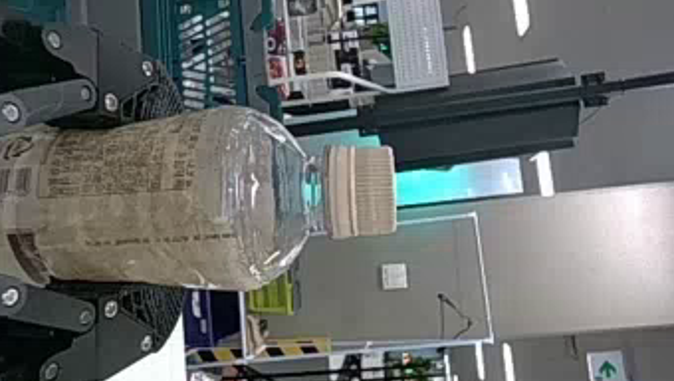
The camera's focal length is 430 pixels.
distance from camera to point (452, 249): 2.18 m.
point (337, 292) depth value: 2.23 m.
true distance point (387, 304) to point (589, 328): 0.97 m.
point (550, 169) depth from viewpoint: 3.70 m.
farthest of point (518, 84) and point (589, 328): Point (589, 328).
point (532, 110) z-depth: 1.51 m.
